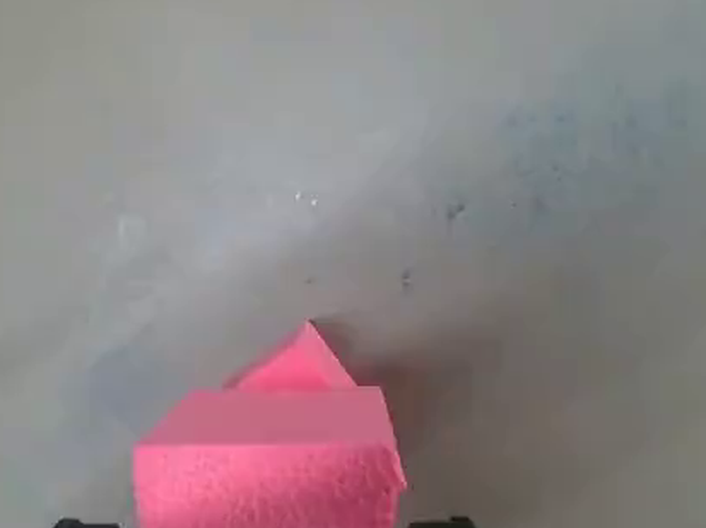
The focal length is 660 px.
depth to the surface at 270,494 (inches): 5.6
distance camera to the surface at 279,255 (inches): 10.4
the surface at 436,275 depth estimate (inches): 10.5
